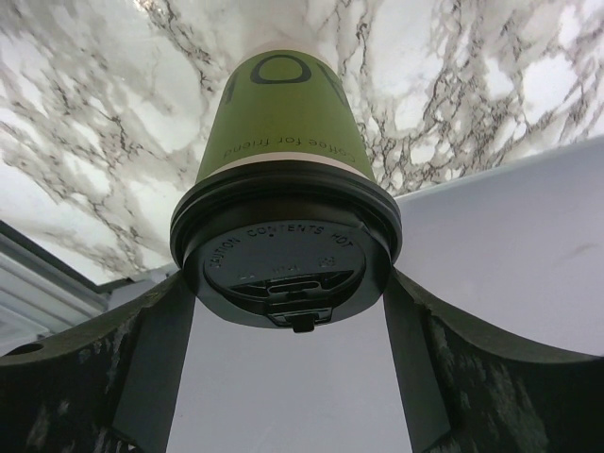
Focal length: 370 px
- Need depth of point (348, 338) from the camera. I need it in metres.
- 0.341 m from the camera.
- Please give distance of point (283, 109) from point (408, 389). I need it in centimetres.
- Around 10.8 cm, point to point.
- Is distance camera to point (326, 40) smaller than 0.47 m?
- yes
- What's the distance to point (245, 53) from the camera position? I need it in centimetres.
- Its depth is about 22.3 cm.
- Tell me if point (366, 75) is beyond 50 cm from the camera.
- no
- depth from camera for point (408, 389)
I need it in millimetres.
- Around 113 mm.
